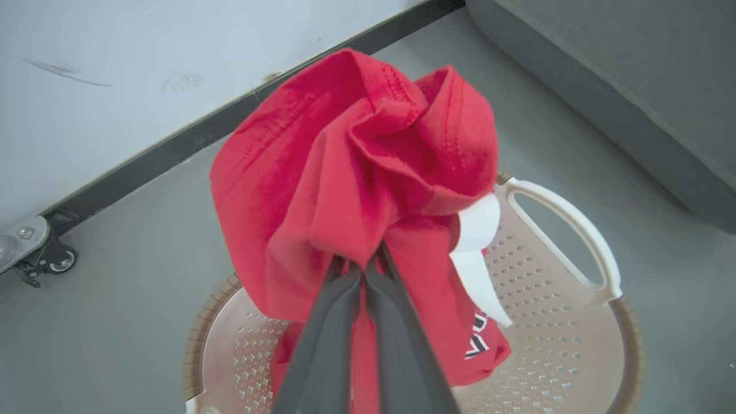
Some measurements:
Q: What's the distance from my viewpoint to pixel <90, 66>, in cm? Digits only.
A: 26.9
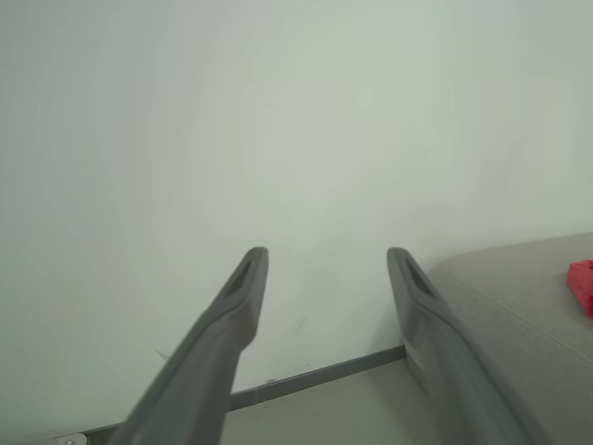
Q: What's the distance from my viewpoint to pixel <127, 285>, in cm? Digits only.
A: 49.7
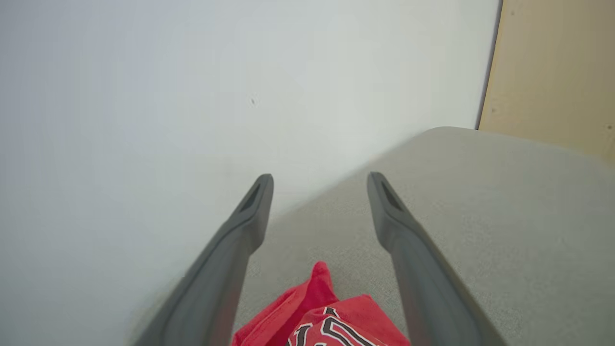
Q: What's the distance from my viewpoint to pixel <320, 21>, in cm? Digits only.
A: 40.8
